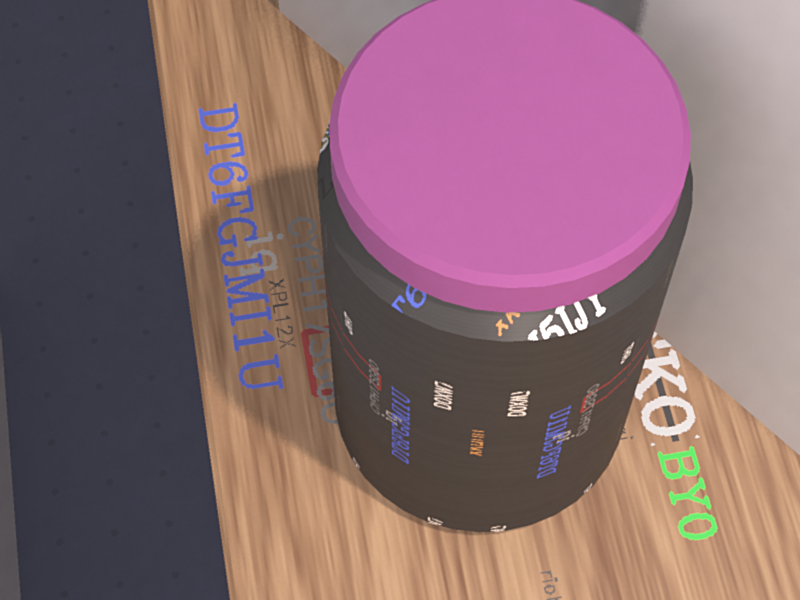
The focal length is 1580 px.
- more distant of point 540,155 / point 454,481: Point 454,481
- more distant: point 459,451 or point 407,191: Point 459,451
- camera-to-jar at 497,251 distance: 33.4 cm
